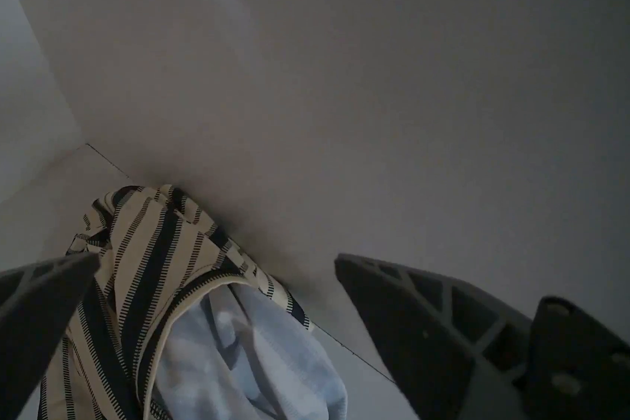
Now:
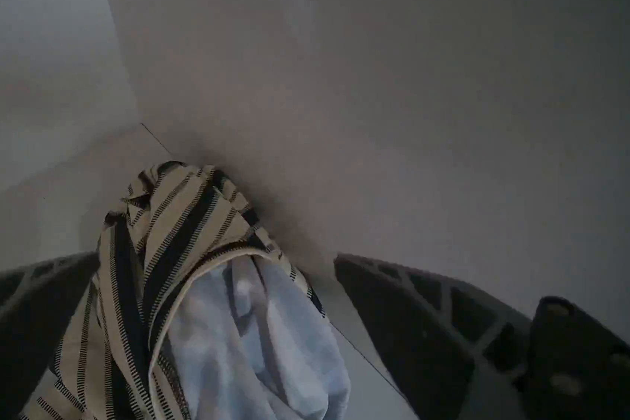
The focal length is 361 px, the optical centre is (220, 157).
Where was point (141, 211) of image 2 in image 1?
[102, 251]
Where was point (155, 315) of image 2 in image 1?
[138, 366]
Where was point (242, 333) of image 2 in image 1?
[231, 366]
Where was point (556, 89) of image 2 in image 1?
[539, 106]
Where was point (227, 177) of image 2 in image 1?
[186, 195]
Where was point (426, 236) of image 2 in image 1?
[404, 246]
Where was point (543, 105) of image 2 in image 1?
[524, 122]
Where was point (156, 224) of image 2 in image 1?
[121, 263]
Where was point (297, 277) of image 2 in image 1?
[275, 290]
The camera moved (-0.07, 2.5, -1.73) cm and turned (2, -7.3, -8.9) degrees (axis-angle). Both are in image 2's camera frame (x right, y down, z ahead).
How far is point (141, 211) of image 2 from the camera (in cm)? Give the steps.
Same point in image 1: (102, 251)
Lens distortion: small
Corrected for the turn = (102, 251) rotated by (-2, 7.3, 8.9) degrees = (137, 246)
Parallax in y = 246 - 211 = 35 px
Pixels from centre = 246 - 157 = 89 px
Depth = (focal length · move down - pixels from centre · move ahead) / parallax = (361 · 2.5 - 89 · (-1.73)) / 35 = (902.5 - (-153.97)) / 35 = 1056.47 / 35 = 30.2 cm
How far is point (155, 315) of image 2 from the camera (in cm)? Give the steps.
Same point in image 1: (138, 366)
Lens distortion: too large to triangulate
Estimated depth ≈ 23.0 cm
